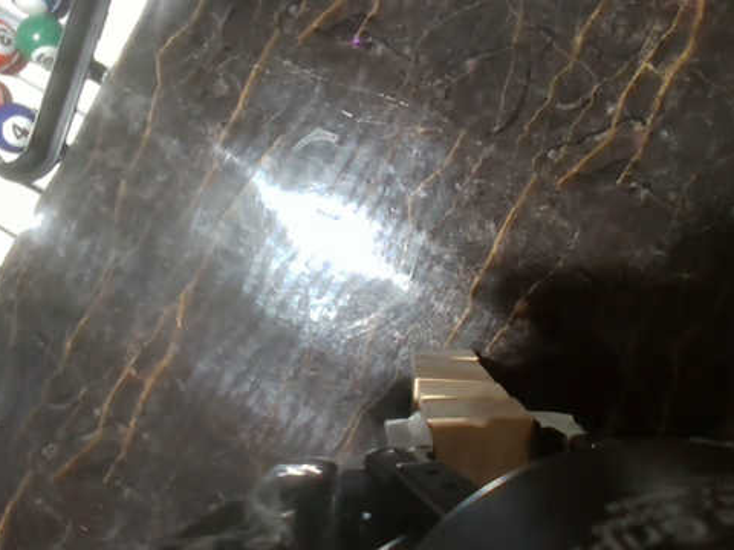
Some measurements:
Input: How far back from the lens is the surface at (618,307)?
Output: 34.1 centimetres
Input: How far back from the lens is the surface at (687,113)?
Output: 33.8 centimetres
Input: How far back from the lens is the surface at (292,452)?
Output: 35.0 centimetres
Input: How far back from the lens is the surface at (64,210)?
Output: 35.4 centimetres
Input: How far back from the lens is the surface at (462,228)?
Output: 34.4 centimetres
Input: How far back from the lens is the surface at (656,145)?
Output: 33.9 centimetres
